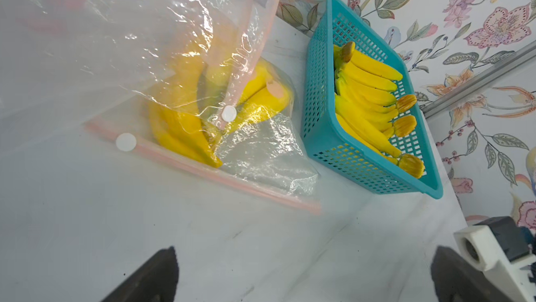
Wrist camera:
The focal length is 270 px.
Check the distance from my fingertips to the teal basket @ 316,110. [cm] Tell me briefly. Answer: 31.8 centimetres.
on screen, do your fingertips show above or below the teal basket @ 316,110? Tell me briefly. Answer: In the image, the fingertips are below the teal basket @ 316,110.
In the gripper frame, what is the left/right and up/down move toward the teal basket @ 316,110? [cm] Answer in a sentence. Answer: Go 1.5 centimetres right and 9.4 centimetres down.
